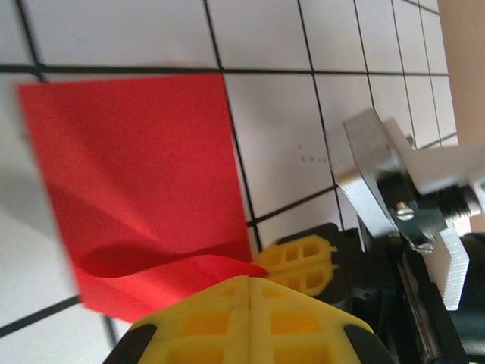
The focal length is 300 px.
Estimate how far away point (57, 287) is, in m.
0.126
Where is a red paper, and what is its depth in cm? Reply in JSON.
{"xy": [135, 155], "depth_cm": 15.1}
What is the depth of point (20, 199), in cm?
12.0
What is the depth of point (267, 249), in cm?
18.6
